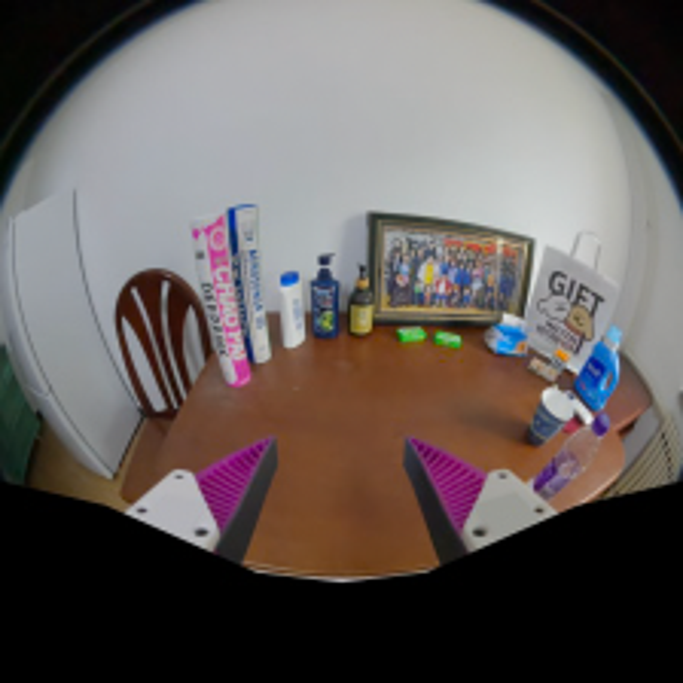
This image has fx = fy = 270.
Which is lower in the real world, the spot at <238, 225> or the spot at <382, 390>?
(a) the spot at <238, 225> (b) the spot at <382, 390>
b
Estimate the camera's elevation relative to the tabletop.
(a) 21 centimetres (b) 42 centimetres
b
